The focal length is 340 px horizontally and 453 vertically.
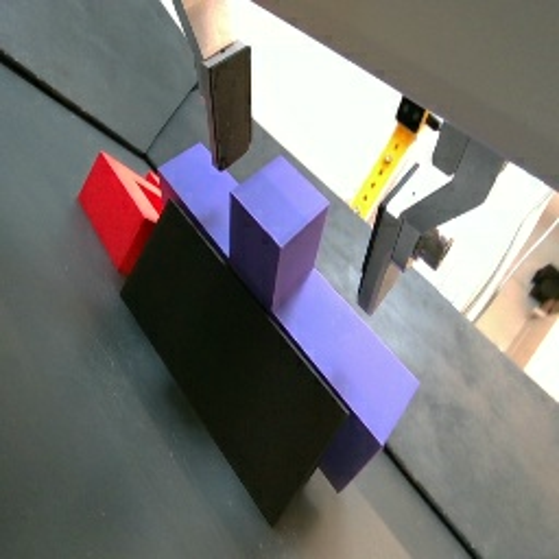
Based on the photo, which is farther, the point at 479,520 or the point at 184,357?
the point at 479,520

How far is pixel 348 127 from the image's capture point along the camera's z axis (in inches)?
34.07

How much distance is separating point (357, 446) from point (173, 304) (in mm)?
100

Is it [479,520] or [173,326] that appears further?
[479,520]

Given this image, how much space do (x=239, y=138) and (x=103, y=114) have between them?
13.83 inches

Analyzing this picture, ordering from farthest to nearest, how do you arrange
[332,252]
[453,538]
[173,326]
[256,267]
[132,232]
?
1. [332,252]
2. [453,538]
3. [132,232]
4. [173,326]
5. [256,267]

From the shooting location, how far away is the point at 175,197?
0.618ft

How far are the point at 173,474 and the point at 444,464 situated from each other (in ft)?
1.028

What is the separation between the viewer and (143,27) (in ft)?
1.641

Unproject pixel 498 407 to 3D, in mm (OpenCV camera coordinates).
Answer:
(257, 107, 385)

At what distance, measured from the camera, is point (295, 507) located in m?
0.165

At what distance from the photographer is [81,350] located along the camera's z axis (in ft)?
0.440

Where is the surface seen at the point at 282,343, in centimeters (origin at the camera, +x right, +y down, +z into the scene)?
(0.4, 2.0, 14.8)

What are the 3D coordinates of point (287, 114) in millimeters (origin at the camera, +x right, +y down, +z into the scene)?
(38, -331, 899)

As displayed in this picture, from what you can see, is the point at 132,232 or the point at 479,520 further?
the point at 479,520

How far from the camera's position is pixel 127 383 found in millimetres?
141

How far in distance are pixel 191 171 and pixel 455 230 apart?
50.4 centimetres

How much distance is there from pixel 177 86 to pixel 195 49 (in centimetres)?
49.5

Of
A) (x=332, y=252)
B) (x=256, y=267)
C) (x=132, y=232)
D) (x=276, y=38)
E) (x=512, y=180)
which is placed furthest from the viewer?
(x=276, y=38)

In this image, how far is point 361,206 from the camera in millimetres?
559

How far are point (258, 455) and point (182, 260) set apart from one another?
79 mm

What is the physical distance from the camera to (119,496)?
0.102m

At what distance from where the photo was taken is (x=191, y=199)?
183 millimetres
